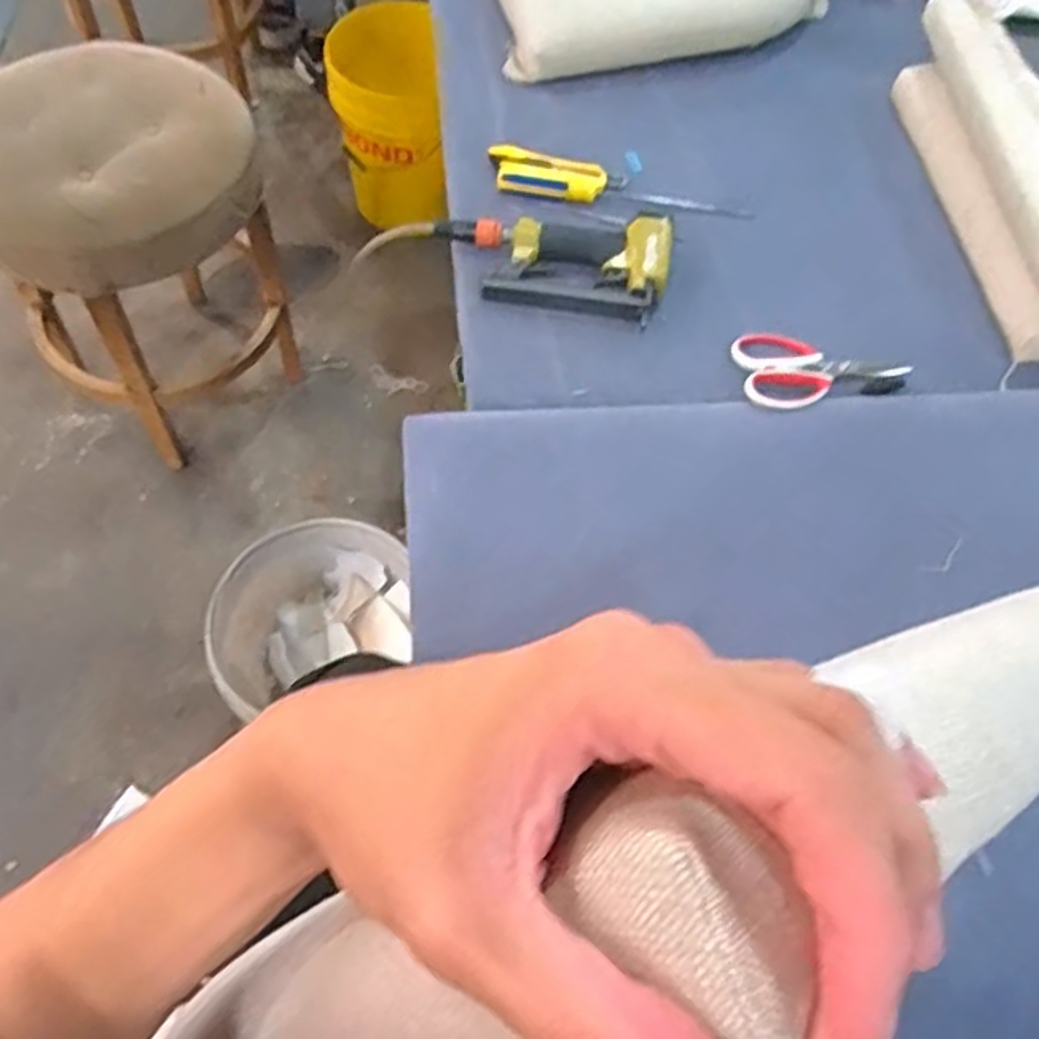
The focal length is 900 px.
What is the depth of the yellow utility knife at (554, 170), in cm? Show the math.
Opposite edges: (487, 153), (620, 183)
True span across the line of sight ≈ 15.8 cm
Span in the image = √((620 − 487)² + (183 − 153)²) = 136 px
Depth = focal length × true span ÷ span in the image = 900 × 15.8 ÷ 136 = 104.6 cm
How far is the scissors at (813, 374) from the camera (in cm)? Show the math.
Opposite edges: (730, 346), (903, 387)
True span across the line of sight ≈ 18.7 cm
Span in the image = √((903 − 730)² + (387 − 346)²) = 178 px
Depth = focal length × true span ÷ span in the image = 900 × 18.7 ÷ 178 = 94.6 cm
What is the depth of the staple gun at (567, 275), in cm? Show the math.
Opposite edges: (433, 232), (673, 232)
True span across the line of sight ≈ 26.1 cm
Span in the image = 673 − 433 = 240 px
Depth = focal length × true span ÷ span in the image = 900 × 26.1 ÷ 240 = 97.9 cm
